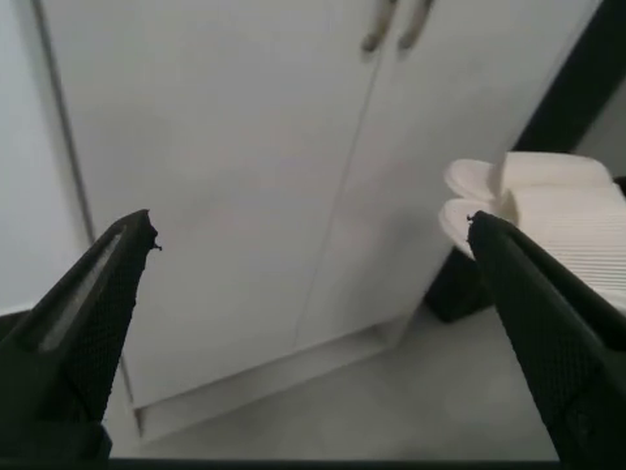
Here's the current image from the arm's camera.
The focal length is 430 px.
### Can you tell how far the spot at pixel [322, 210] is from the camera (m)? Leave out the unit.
0.404

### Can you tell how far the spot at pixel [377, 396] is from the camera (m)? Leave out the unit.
0.734

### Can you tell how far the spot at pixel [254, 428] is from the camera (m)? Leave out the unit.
0.647

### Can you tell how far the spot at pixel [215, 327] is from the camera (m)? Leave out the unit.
0.441

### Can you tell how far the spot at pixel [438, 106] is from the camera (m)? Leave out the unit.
0.397

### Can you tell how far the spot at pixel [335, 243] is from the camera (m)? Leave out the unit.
0.449

